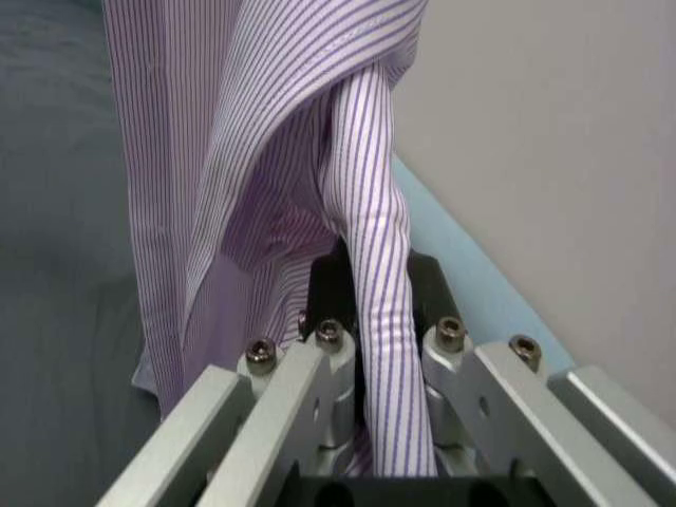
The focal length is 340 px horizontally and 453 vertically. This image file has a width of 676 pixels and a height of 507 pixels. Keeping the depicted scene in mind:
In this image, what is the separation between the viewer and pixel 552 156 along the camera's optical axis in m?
0.571

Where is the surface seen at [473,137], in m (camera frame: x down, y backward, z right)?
(-0.167, -0.655, 0.266)

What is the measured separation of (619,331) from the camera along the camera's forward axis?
1.790ft

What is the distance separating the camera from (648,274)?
1.681 ft

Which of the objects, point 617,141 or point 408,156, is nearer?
point 617,141

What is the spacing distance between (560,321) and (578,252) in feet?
0.321

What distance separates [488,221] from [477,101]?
169 mm

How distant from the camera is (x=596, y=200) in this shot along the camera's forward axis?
0.540 metres

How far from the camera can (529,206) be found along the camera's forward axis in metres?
0.608

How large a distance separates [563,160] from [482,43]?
0.208 m

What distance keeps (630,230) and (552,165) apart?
0.131m

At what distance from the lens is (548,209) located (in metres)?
0.588

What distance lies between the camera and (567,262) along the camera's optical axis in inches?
22.90

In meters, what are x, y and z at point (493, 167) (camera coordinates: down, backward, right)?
(-0.122, -0.640, 0.298)

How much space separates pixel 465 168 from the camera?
0.676 metres

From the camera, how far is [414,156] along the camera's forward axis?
75.2cm

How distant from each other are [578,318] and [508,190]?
0.661 feet

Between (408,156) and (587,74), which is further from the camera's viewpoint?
(408,156)

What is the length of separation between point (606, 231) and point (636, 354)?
0.151 metres

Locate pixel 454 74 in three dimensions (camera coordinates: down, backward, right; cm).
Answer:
(-26.0, -66.1, 23.2)
